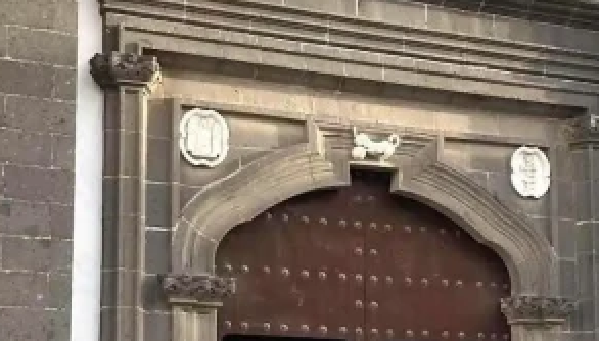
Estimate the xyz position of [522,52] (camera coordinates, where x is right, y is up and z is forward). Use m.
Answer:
(1.47, 0.79, 10.10)

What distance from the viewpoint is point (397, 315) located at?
9.69 meters

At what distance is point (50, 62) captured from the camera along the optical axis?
8675 mm

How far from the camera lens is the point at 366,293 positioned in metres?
9.61

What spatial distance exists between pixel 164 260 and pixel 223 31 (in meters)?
1.43

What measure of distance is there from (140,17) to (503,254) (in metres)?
2.80

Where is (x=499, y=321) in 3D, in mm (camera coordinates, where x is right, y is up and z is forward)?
(1311, -990, 9931)

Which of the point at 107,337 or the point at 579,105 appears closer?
the point at 107,337

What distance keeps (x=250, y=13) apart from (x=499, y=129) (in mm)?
1890

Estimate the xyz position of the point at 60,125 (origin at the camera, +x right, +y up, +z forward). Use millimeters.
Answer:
(-1316, 245, 8626)

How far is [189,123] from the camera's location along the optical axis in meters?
9.13

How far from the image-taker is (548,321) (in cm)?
976

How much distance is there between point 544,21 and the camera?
10.2 m

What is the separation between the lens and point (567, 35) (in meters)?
10.3

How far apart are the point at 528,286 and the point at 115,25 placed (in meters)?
3.12

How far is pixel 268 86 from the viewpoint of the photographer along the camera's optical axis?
941cm

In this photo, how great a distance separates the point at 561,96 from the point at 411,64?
3.68ft

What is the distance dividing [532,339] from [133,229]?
9.02ft

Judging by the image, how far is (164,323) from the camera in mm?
8727
